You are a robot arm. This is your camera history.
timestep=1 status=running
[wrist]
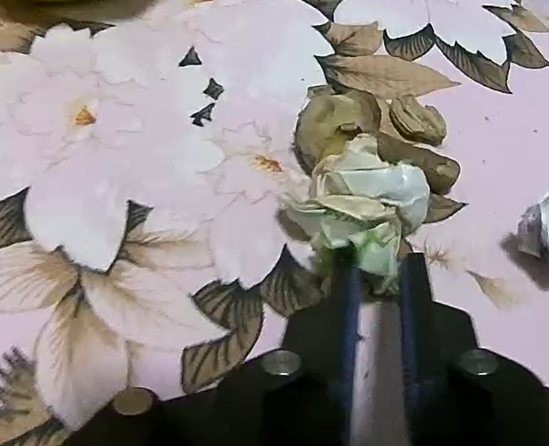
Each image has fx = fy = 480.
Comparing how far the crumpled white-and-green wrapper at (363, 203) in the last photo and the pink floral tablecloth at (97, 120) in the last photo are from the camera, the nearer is the crumpled white-and-green wrapper.
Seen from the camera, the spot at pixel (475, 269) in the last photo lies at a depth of 15 cm.
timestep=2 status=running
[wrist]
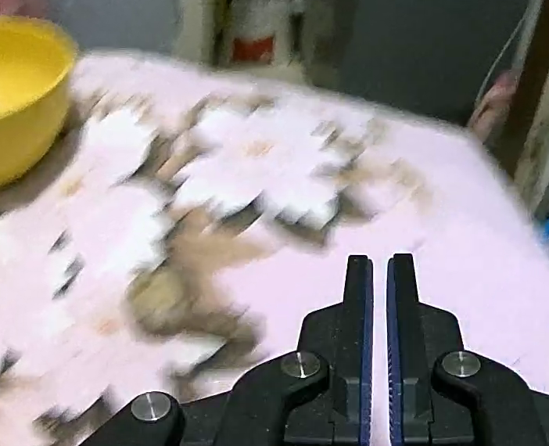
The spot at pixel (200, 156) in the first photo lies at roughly 17 cm from the camera.
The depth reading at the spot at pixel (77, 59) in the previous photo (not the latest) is 18 cm.
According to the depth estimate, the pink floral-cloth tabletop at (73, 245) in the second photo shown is 25 cm from the camera.
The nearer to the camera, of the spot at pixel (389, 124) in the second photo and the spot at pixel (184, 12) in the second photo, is the spot at pixel (389, 124) in the second photo.
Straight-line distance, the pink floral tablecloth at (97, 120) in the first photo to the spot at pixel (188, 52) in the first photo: 5 cm.
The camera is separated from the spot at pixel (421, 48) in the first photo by 21 cm.
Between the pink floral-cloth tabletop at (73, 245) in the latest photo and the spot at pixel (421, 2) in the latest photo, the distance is 104 cm.
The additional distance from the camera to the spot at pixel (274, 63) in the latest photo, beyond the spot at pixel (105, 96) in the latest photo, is 129 cm.
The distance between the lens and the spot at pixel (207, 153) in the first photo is 17 cm.
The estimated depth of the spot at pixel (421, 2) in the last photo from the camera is 102 cm.
